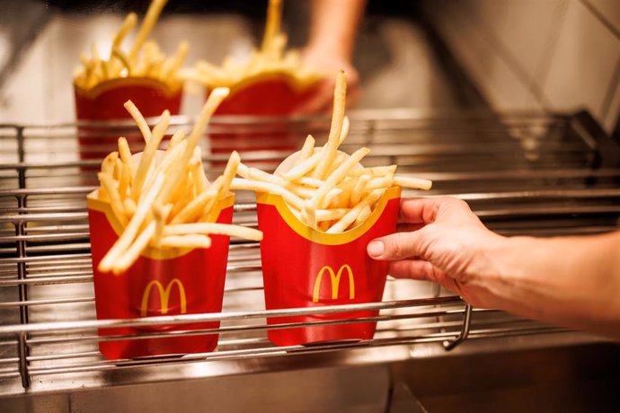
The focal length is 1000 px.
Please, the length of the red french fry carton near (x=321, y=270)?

~13.5 cm

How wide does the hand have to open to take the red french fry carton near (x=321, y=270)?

~9.6 cm

